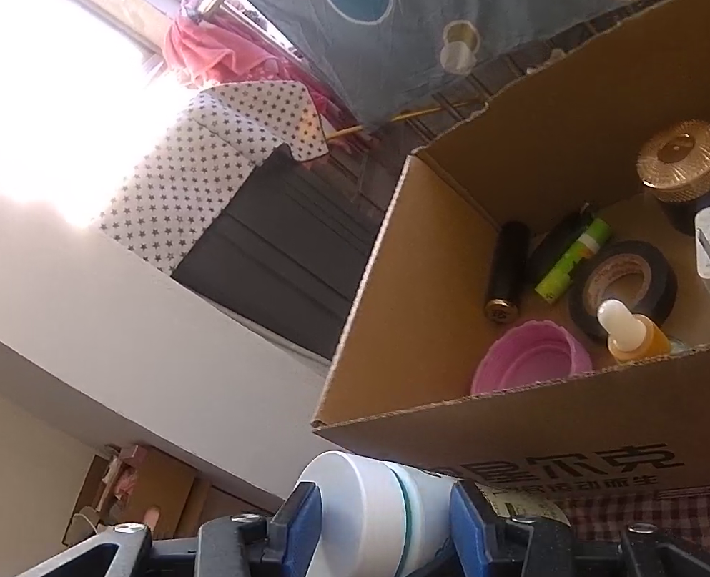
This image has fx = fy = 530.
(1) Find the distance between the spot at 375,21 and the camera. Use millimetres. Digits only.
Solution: 1512
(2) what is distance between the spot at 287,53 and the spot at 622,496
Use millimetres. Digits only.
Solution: 1815
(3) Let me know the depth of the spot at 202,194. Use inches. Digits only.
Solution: 44.3
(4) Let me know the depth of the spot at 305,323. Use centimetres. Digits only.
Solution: 124.0
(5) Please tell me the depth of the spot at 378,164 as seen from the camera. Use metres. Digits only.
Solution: 1.946
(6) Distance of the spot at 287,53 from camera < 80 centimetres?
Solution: No.
